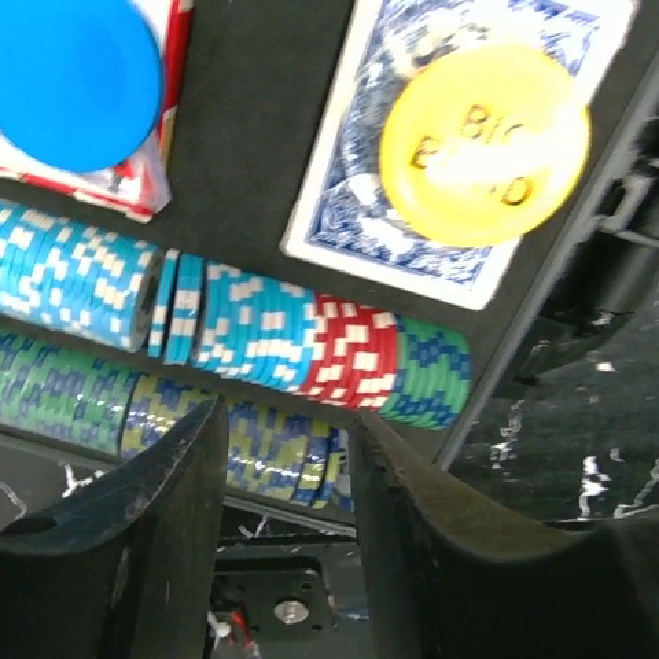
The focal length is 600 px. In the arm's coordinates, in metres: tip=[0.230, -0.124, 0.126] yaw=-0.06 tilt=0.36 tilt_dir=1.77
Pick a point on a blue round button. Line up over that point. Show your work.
Blue round button: at (63, 62)
Where the gripper would land: (300, 316)
Offset right in the picture ≈ -0.058 m
Offset up in the picture ≈ 0.076 m
Picture right, in the arm's axes = (cos(yaw), sin(yaw)) = (cos(-0.06), sin(-0.06)) = (0.998, -0.060)
Picture up, in the arm's axes = (-sin(yaw), cos(yaw)) = (0.060, 0.998)
Move = offset right × picture right + offset up × picture up = -0.058 × (0.998, -0.060) + 0.076 × (0.060, 0.998) = (-0.053, 0.079) m
Target = tip + move = (0.230, -0.124) + (-0.053, 0.079) = (0.177, -0.045) m
Distance to move = √((-0.053)² + 0.079²) = 0.095 m
Lined up before moving (within 0.02 m)? 0.095 ≥ 0.02, so no
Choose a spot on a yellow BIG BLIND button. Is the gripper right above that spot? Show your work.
Yellow BIG BLIND button: at (488, 126)
Where the gripper would land: (300, 316)
Offset right in the picture ≈ 0.046 m
Offset up in the picture ≈ 0.062 m
Picture right, in the arm's axes = (cos(yaw), sin(yaw)) = (cos(-0.06), sin(-0.06)) = (0.998, -0.060)
Picture up, in the arm's axes = (-sin(yaw), cos(yaw)) = (0.060, 0.998)
Move = offset right × picture right + offset up × picture up = 0.046 × (0.998, -0.060) + 0.062 × (0.060, 0.998) = (0.050, 0.059) m
Target = tip + move = (0.230, -0.124) + (0.050, 0.059) = (0.280, -0.065) m
Distance to move = √(0.050² + 0.059²) = 0.077 m
Lined up (within 0.02 m)? 0.077 ≥ 0.02, so no
